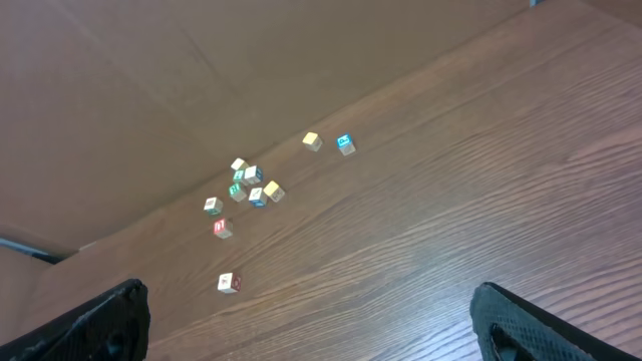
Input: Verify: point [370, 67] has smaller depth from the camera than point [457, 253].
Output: no
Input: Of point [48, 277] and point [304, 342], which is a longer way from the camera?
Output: I think point [48, 277].
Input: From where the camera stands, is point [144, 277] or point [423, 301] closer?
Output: Point [423, 301] is closest.
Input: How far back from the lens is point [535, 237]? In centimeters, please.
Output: 46.7cm, roughly.
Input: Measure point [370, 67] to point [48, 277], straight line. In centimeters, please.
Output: roughly 112.3cm
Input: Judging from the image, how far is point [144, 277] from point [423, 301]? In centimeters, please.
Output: It comes to 65.9cm.
